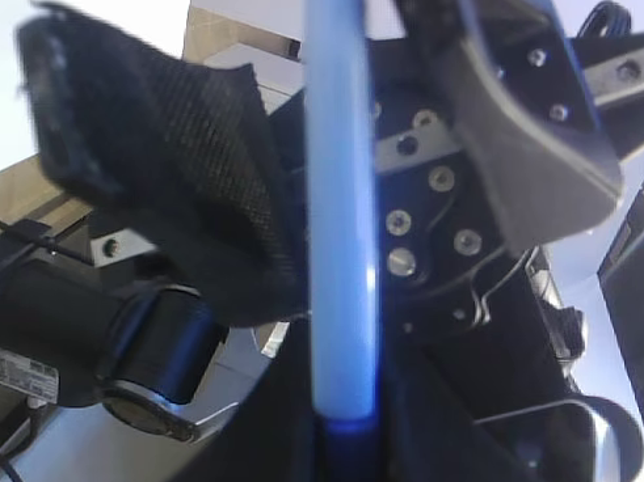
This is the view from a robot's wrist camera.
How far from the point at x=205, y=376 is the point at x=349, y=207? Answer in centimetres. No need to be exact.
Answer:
The distance is about 44 cm.
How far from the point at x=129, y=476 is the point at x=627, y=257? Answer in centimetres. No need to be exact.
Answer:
The distance is about 281 cm.
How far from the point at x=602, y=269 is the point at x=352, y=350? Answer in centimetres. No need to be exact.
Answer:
The distance is about 406 cm.
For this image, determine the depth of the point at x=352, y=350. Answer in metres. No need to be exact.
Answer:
That's 0.08 m.
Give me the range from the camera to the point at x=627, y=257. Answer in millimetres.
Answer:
3619 mm or so.
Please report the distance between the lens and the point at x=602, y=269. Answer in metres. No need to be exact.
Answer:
It's about 3.80 m away.
